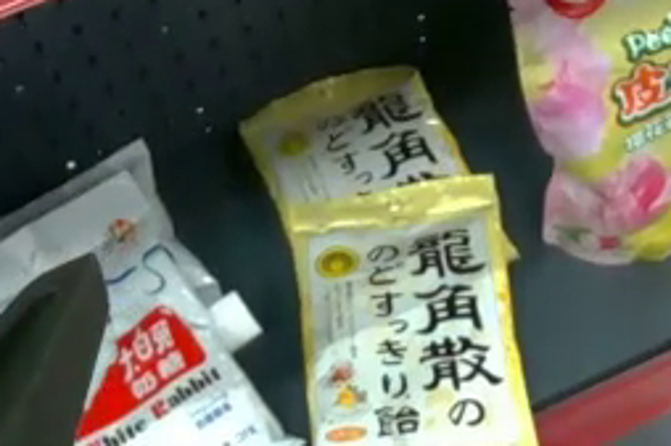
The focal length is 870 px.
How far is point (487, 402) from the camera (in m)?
0.48
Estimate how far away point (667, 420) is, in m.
0.90
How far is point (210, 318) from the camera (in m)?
0.51
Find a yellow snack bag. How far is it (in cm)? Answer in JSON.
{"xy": [416, 368], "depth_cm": 49.4}
